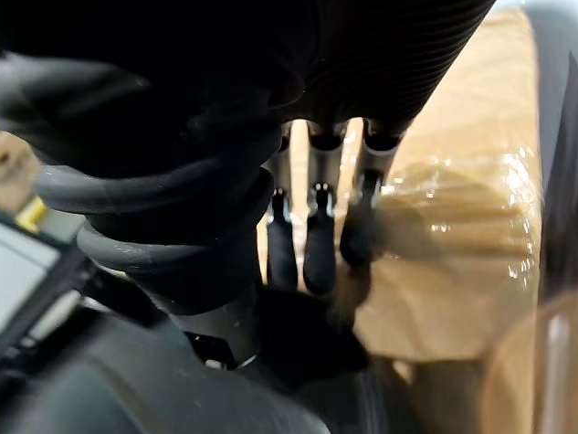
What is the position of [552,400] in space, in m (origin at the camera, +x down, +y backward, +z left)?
(0.097, -0.141, -0.140)

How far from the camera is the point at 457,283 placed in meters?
0.200

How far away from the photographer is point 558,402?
0.138 meters

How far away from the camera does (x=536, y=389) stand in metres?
0.152

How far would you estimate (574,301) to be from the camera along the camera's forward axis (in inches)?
6.01

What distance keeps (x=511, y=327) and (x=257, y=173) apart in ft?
0.650

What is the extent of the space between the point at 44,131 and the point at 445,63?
98 millimetres

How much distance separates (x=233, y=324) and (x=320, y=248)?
0.284ft

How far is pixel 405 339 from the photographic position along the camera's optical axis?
0.628ft

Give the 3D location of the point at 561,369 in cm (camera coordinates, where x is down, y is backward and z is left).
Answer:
(8.4, -14.8, -15.0)

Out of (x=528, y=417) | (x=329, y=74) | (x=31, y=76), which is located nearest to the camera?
(x=31, y=76)

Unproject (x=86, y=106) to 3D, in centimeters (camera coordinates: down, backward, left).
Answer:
(-1.8, -4.4, 3.3)

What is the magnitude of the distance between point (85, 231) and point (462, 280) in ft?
0.736

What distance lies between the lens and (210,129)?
5.6cm

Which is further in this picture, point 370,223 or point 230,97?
point 370,223

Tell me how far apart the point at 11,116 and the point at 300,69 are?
0.176 feet

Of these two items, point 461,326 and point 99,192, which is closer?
point 99,192

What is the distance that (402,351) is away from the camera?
189mm

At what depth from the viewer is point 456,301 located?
0.194 meters

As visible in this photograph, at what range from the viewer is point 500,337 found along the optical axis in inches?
6.91

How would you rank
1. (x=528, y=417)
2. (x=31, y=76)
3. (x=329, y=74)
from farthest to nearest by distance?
(x=528, y=417) > (x=329, y=74) > (x=31, y=76)

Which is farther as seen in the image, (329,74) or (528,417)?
(528,417)
